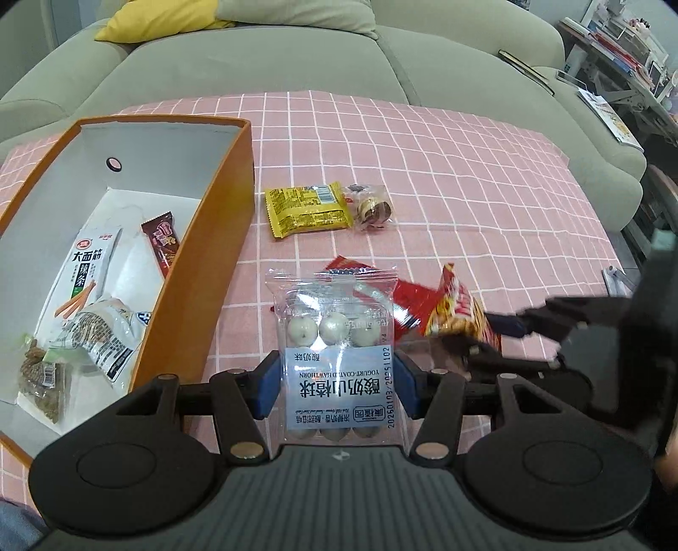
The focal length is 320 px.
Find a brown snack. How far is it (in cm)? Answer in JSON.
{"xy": [159, 230], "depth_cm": 27.5}
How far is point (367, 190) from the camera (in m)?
0.318
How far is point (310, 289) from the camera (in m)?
0.147
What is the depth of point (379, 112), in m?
0.463
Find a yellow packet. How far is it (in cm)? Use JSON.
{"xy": [314, 207], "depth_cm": 31.9}
